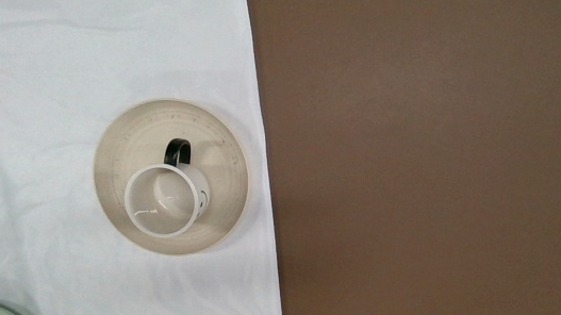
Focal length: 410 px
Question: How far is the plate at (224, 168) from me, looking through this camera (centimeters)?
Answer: Approx. 60.1 cm.

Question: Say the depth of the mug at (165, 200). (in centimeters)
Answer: Approx. 59.8 cm.

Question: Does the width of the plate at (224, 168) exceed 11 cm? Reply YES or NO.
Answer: YES.

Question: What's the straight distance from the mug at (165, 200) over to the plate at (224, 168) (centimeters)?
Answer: Approx. 9.7 cm.

